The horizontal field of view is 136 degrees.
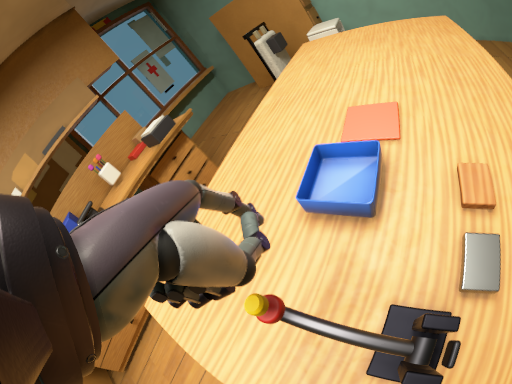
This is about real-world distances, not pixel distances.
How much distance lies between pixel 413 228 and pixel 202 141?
3229 millimetres

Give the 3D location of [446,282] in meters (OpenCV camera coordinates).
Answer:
(0.277, 0.131, 0.207)

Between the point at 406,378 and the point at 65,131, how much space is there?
260.1 cm

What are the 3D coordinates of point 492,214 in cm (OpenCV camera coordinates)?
(38.9, 3.7, 19.9)

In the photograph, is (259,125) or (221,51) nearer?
(259,125)

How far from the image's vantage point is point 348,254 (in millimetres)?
332

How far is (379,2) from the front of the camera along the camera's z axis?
163.8cm

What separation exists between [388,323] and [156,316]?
546 mm

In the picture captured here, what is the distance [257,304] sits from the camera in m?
0.176

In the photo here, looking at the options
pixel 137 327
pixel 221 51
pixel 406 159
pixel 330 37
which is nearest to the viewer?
pixel 406 159

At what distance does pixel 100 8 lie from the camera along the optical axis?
1.750 metres

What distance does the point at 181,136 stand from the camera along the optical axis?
173.5cm

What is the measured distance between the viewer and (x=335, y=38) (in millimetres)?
997

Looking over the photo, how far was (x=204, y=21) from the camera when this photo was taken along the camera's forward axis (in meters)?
2.847

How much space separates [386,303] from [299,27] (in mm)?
2926

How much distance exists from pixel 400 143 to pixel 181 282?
48.7 cm

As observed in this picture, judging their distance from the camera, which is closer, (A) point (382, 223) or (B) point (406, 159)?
(A) point (382, 223)

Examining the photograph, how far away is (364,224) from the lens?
346 millimetres

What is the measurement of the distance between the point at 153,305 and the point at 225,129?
2761mm

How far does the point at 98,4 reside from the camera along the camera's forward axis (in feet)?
5.281

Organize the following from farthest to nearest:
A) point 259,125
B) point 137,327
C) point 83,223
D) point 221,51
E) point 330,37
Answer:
point 221,51, point 137,327, point 330,37, point 259,125, point 83,223

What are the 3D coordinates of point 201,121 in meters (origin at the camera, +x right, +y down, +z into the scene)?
(-1.013, -1.311, 3.785)

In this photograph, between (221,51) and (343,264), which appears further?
(221,51)
